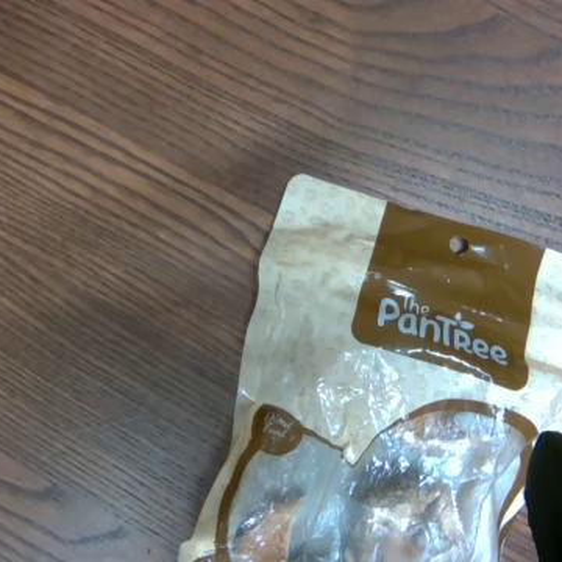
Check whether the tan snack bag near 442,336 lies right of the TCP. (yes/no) Yes
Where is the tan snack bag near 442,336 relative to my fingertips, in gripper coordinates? 0.075 m right / 0.034 m down / 0.098 m forward
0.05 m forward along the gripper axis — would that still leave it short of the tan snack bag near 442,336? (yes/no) Yes
